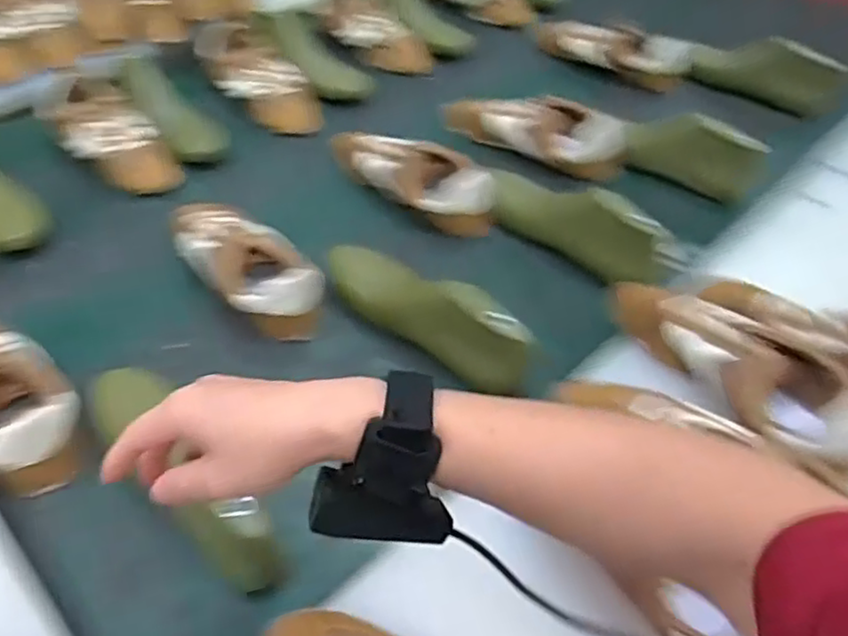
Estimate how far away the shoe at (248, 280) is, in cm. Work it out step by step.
Edge pixels: (175, 209), (315, 334)
Physical size parallel to the image plane ≈ 20.7 cm
Size in pixels = √((315 - 175)² + (334 - 209)²) = 188 px
Focal length ≈ 690 px
Depth = focal length × physical size / size in pixels = 690 × 20.7 / 188 = 76.0 cm
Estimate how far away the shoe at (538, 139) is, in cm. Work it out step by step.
Edge pixels: (442, 106), (620, 169)
Physical size parallel to the image plane ≈ 26.2 cm
Size in pixels = √((620 - 442)² + (169 - 106)²) = 189 px
Depth = focal length × physical size / size in pixels = 690 × 26.2 / 189 = 95.7 cm
